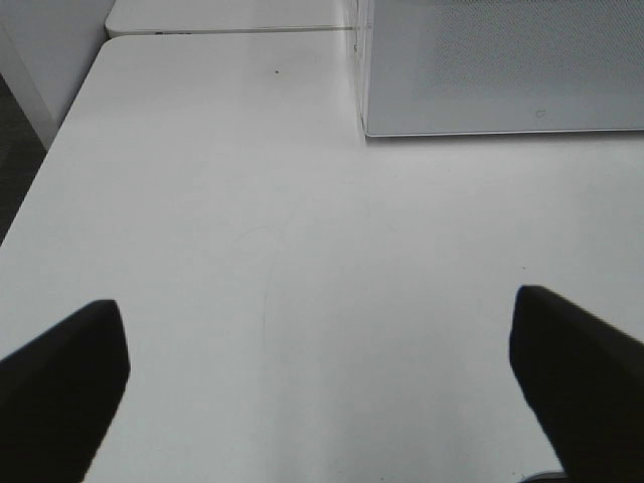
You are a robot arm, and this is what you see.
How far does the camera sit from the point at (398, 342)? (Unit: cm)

Approx. 38.2cm.

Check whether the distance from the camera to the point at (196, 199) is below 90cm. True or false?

True.

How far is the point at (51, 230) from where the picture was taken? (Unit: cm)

Approx. 46.9cm.

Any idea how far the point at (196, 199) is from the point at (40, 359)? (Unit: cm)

Approx. 41.0cm.

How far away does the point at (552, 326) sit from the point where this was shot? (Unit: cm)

Approx. 10.3cm.

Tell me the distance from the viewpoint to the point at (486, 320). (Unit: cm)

Approx. 39.2cm.

